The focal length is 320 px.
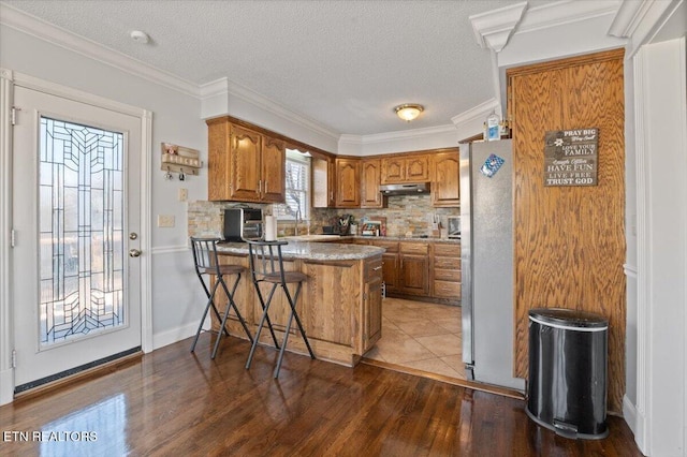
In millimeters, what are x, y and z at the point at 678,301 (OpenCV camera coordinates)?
(1695, 372, 1617)

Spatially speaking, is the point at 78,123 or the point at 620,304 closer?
the point at 620,304

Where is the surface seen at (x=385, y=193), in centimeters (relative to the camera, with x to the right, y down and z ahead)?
(74, -61, 555)

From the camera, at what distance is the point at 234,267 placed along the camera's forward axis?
9.96 feet

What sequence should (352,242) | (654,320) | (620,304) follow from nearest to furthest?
(654,320), (620,304), (352,242)

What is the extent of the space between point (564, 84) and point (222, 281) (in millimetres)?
3054

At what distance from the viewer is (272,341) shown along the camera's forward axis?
120 inches

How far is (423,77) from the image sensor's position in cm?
322

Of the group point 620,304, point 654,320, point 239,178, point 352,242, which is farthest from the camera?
point 352,242

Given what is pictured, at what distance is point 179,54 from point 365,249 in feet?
7.58

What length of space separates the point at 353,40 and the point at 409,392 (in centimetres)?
267

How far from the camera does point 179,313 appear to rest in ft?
10.7

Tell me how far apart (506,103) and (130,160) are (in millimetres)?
3268

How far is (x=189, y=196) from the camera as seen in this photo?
132 inches

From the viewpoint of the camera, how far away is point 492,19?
220cm

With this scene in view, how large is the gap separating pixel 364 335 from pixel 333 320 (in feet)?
0.96

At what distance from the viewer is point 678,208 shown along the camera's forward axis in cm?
162

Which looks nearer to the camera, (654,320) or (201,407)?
(654,320)

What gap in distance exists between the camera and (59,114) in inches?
93.9

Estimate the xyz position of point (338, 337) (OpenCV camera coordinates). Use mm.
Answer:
(-41, 921, 2705)

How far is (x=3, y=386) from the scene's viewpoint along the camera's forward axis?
2.08 m

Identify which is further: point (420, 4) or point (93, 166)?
point (93, 166)

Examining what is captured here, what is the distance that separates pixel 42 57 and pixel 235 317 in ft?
8.51
